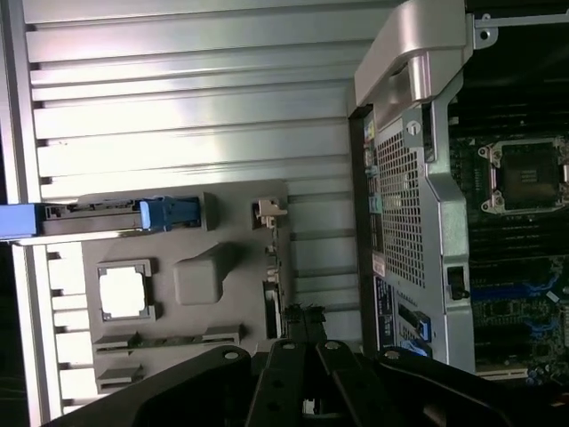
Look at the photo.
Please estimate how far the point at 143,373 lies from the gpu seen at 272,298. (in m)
roughly 0.184 m
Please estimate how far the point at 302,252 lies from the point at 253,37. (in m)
roughly 0.231 m
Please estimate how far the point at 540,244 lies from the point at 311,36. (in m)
roughly 0.320 m
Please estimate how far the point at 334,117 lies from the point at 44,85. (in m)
roughly 0.311 m
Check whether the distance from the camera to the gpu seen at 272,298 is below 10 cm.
no
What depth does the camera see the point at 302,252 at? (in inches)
14.7 in.
